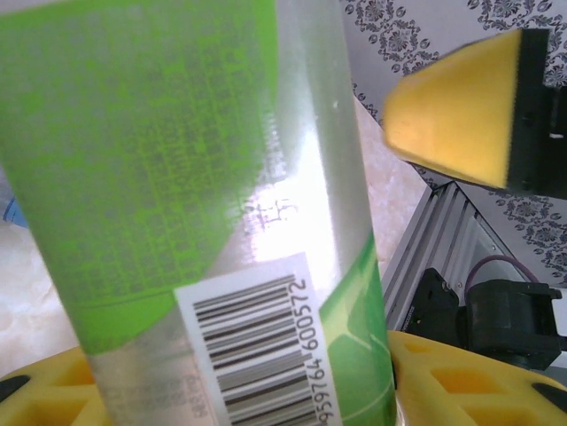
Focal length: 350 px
When you look at this photo, can you tell me which of the two, the surface at [261, 55] or the surface at [491, 256], is positioned farther away from the camera that took it? Answer: The surface at [491, 256]
How far from the camera would you say the surface at [399, 201] is? Answer: 518 millimeters
What's the camera's distance to the surface at [278, 210]? Answer: 50 millimeters
